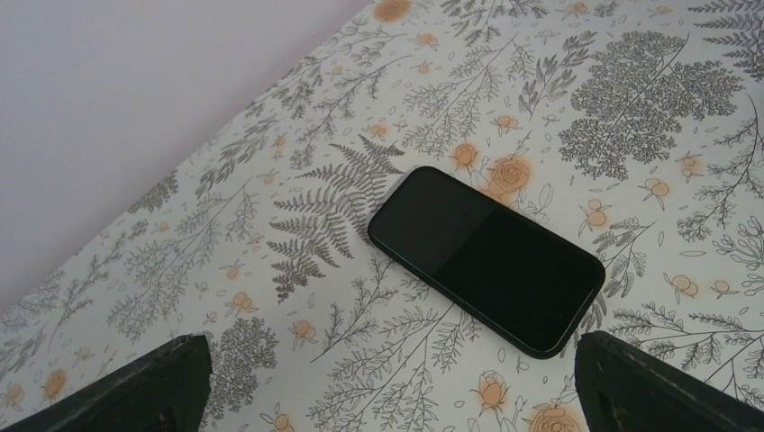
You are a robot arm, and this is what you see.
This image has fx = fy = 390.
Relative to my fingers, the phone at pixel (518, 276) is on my right.
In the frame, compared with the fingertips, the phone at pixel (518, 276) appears higher.
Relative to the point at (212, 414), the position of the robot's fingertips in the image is higher.
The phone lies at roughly 25 centimeters from the camera.
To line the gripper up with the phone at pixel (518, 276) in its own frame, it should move 8 centimeters to the right and 7 centimeters down.
